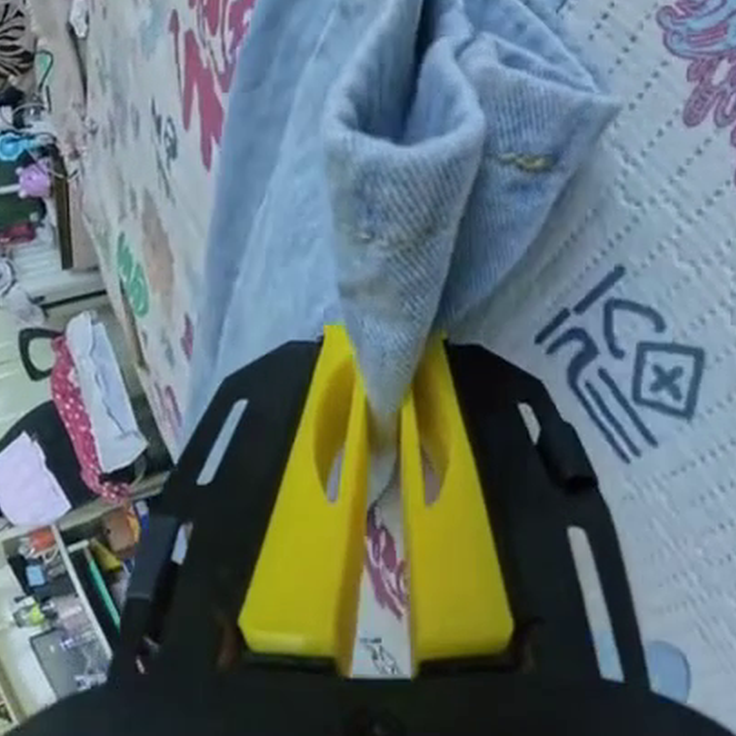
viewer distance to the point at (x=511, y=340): 21.6cm
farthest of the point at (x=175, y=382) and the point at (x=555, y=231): The point at (x=175, y=382)
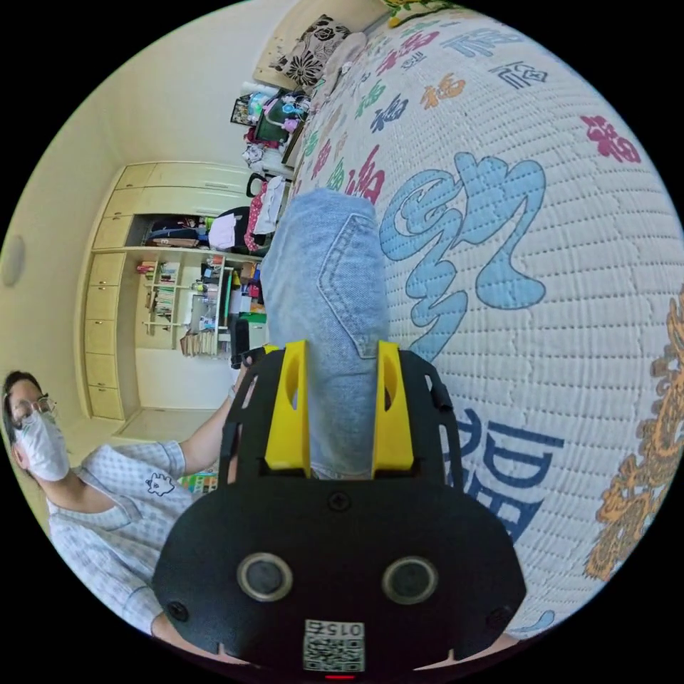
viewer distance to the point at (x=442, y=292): 12.8cm
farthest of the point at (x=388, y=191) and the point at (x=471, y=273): The point at (x=388, y=191)
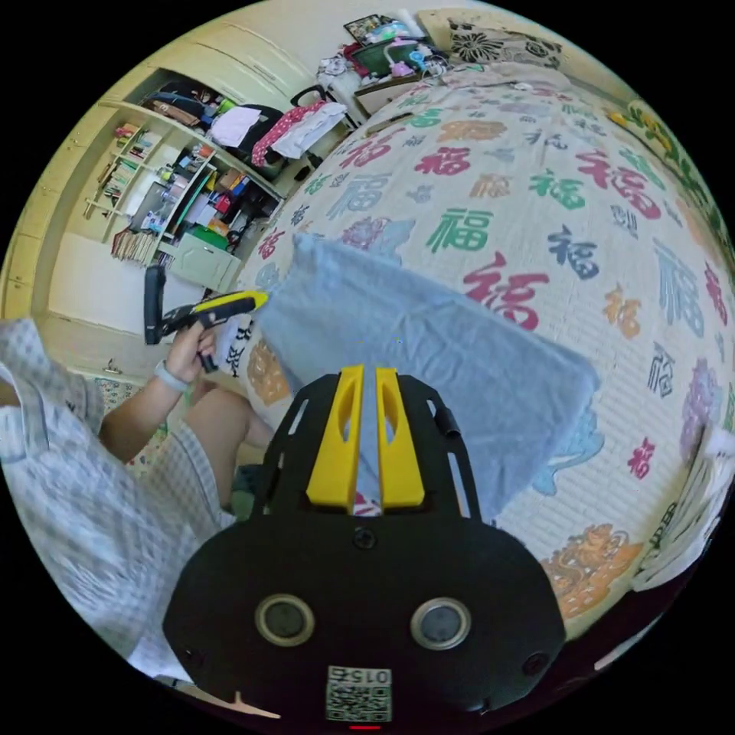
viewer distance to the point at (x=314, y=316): 34.6cm
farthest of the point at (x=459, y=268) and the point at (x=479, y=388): The point at (x=459, y=268)
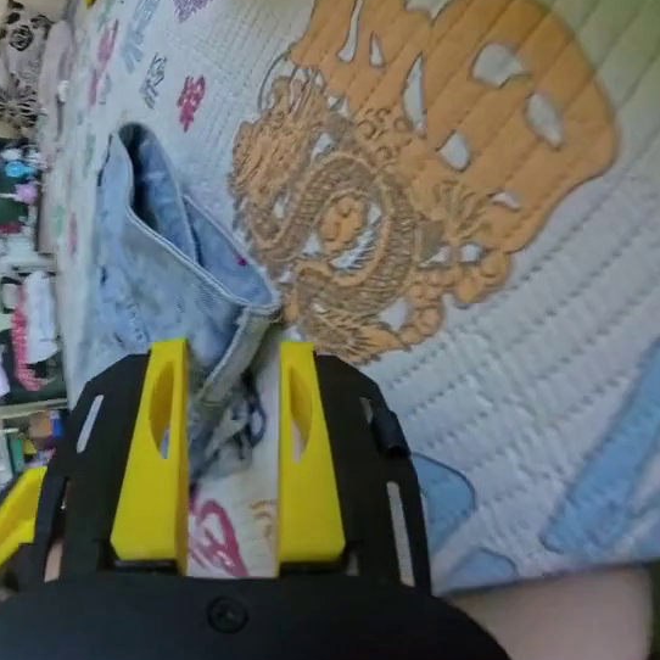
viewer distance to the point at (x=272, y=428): 18.8cm
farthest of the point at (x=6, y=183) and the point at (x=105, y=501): The point at (x=6, y=183)
